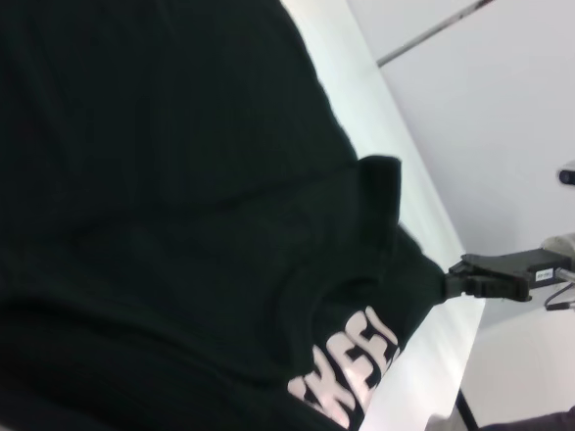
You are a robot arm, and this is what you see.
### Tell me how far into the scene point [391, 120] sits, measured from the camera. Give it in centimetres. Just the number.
86

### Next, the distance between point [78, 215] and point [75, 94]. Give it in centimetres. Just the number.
7

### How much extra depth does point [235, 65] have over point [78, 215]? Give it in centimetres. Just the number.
19

